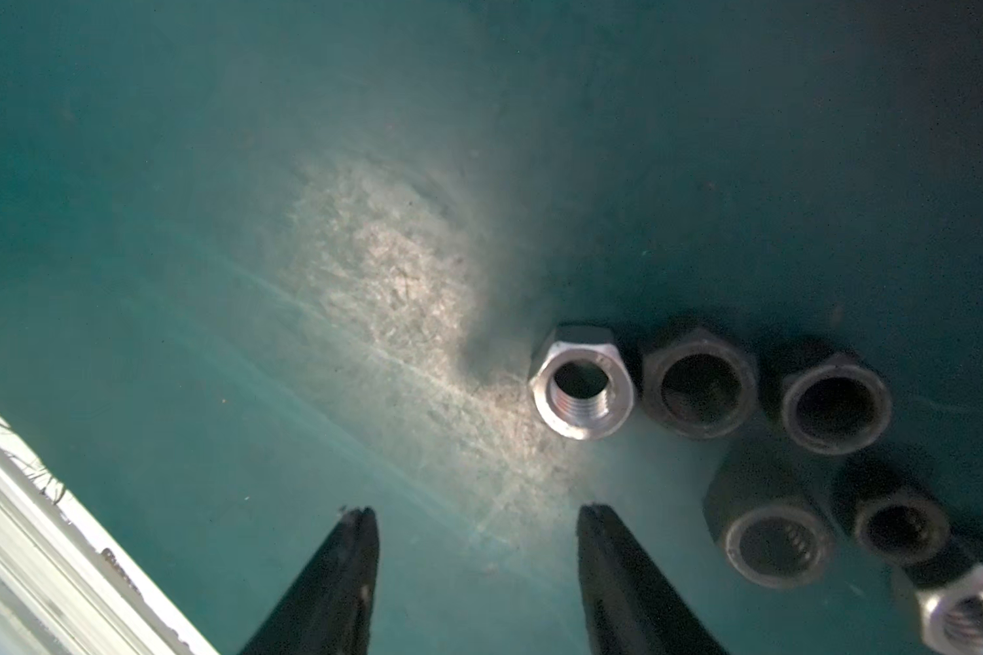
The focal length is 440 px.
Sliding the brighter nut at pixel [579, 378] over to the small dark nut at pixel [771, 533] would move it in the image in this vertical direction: down.
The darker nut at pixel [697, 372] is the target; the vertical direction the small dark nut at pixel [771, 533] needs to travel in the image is up.
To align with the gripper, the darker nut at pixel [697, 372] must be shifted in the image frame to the left.
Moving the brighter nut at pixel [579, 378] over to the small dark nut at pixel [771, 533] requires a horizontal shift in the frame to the right.
